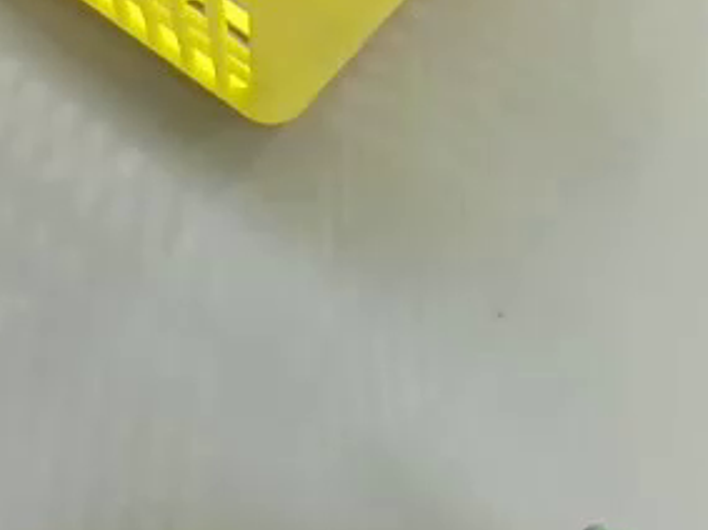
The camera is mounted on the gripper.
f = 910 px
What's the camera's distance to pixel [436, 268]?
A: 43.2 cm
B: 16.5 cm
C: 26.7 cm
C
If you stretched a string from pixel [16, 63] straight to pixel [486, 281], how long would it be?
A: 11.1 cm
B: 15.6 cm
B
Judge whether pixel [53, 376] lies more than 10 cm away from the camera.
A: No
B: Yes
B
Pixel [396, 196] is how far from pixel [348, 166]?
1.7 cm.
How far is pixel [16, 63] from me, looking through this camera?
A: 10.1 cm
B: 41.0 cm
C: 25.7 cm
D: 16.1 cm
C
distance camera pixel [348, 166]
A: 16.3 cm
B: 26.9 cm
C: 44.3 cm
B
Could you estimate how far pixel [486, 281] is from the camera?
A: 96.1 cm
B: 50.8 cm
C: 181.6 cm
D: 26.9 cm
D
